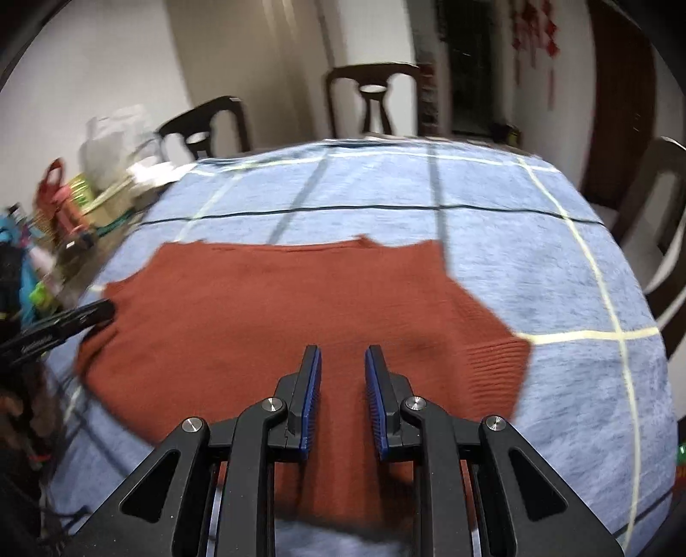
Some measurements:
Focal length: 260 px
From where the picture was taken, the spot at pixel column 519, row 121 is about 1.988 metres away.
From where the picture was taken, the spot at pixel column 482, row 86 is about 2.268 metres away.
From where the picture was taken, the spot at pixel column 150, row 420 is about 0.121 metres away.
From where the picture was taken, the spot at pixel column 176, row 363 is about 0.152 metres away.
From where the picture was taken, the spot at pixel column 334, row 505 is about 0.089 metres away.
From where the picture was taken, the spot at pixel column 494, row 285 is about 0.173 metres away.
